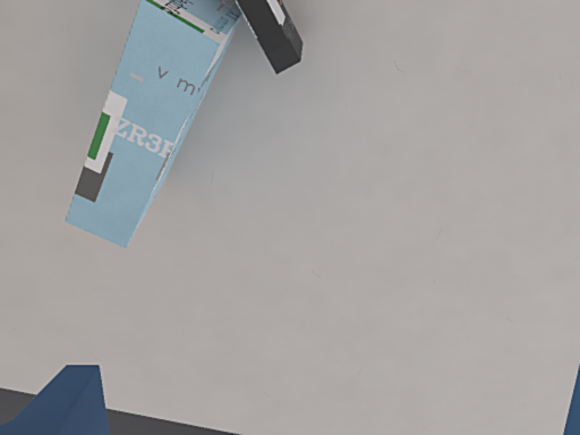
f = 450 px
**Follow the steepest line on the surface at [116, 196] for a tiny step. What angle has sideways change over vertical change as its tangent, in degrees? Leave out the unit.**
90

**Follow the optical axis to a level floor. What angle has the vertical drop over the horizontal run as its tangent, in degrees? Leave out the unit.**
55

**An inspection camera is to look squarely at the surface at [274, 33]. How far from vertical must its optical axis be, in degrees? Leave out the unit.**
0

